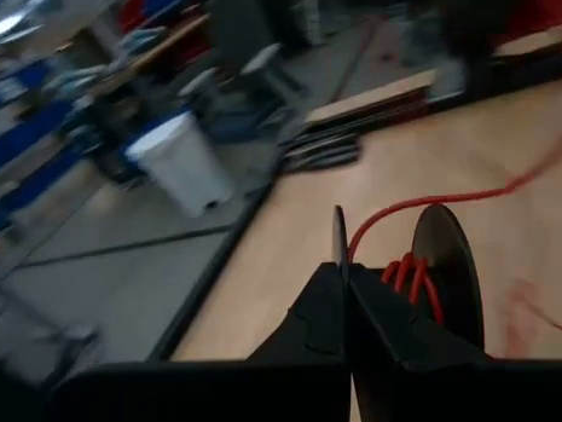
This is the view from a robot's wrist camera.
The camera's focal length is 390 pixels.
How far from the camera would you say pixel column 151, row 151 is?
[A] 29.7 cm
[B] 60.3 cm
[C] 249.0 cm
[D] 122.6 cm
C
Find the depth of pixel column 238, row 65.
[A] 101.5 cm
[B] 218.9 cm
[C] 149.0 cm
B
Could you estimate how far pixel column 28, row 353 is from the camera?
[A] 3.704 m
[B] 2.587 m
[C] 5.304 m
B
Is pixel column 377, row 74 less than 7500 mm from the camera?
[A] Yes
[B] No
A
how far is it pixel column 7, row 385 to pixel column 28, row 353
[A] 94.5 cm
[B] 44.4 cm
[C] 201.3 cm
A
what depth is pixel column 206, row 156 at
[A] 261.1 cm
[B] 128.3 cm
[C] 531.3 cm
A
